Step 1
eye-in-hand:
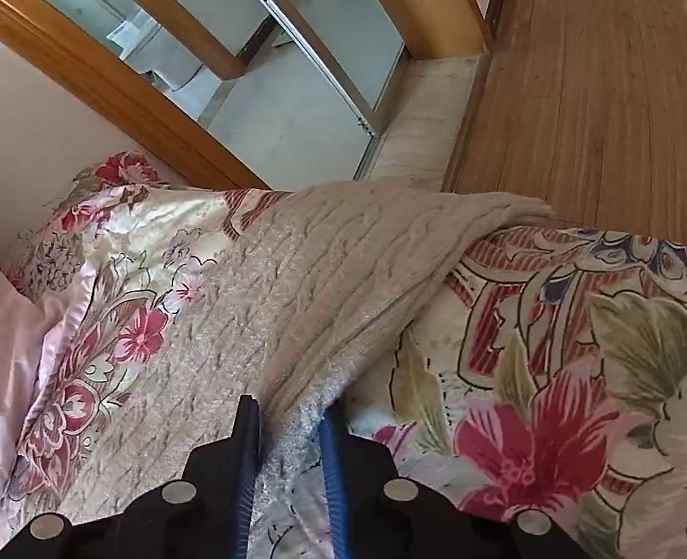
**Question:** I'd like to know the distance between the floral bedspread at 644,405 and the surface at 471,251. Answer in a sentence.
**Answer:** The vector from the floral bedspread at 644,405 to the surface at 471,251 has a length of 2.7 in.

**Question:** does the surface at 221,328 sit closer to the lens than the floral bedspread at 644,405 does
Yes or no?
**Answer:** no

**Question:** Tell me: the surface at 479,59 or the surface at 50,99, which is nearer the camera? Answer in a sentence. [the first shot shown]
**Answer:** Weighing the surface at 479,59 against the surface at 50,99 for camera distance, the nearer is the surface at 50,99.

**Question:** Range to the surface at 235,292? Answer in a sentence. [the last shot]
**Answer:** Seen from the camera, the surface at 235,292 lies at a depth of 6.4 in.

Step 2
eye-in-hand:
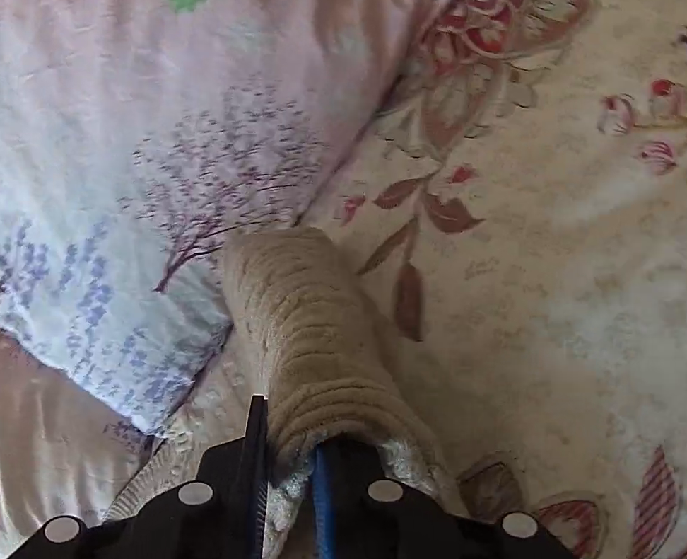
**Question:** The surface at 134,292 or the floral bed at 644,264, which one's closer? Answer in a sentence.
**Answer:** Of the floral bed at 644,264 and the surface at 134,292, the one in front from the camera's view is the floral bed at 644,264.

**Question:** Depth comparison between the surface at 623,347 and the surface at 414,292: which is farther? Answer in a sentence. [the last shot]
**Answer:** Given the surface at 623,347 and the surface at 414,292, the farther one from the lens is the surface at 414,292.

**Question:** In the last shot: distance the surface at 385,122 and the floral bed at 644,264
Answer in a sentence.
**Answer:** The distance separating the surface at 385,122 and the floral bed at 644,264 is roughly 6.8 in.

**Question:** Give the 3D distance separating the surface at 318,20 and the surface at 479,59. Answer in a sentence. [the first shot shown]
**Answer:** A straight line from the surface at 318,20 to the surface at 479,59 would be 22.8 in long.

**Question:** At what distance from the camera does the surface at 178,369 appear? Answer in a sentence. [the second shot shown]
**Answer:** From where the picture was taken, the surface at 178,369 is about 11.3 in away.

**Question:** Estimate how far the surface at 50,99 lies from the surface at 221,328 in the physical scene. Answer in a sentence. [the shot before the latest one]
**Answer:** The distance from the surface at 221,328 to the surface at 50,99 is 14.7 in.

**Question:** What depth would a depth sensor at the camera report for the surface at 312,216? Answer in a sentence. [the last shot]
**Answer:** From the lens, the surface at 312,216 is about 10.6 in away.

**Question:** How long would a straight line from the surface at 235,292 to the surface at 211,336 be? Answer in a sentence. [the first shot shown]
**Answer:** The estimated distance from the surface at 211,336 to the surface at 235,292 is 0.7 in.

